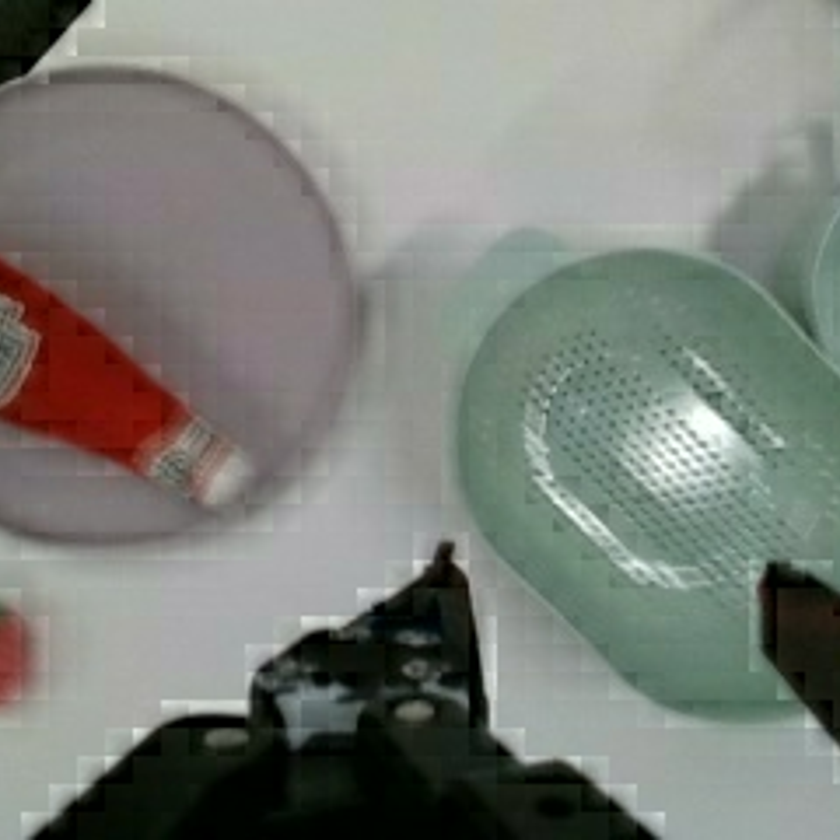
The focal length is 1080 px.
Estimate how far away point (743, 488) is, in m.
0.554
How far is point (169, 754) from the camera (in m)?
0.102
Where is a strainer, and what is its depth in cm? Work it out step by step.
Position in the image: (691, 463)
Edges: (550, 605), (815, 355)
Size in the image = √((815 - 550)² + (605 - 355)²) = 364 px
Actual size ≈ 17.9 cm
Depth = focal length × actual size / size in the image = 1080 × 17.9 / 364 = 53.1 cm
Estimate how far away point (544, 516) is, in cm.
55.2
